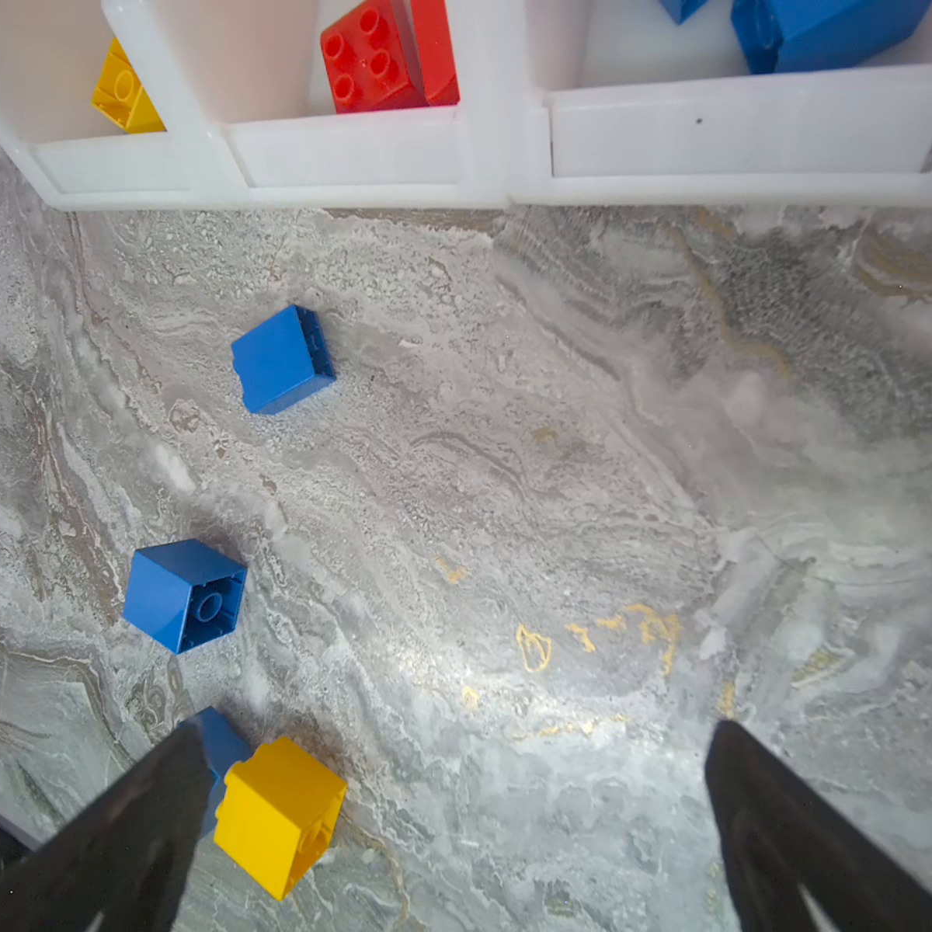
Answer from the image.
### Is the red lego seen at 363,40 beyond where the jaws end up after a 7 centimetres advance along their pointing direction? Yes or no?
Yes.

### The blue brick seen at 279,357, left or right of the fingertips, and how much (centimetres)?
Best guess: 7.1 centimetres to the left.

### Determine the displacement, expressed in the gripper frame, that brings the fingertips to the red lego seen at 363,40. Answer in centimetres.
It's 3.1 centimetres to the left, 12.9 centimetres up and 18.1 centimetres forward in the gripper's frame.

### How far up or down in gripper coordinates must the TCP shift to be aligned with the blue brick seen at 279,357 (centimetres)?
Go 2.2 centimetres up.

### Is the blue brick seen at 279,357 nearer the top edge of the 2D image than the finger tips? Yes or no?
Yes.

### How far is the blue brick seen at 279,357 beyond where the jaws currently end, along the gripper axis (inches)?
6.1 inches.

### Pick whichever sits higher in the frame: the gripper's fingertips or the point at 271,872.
In the frame, the gripper's fingertips appear higher than the point at 271,872.

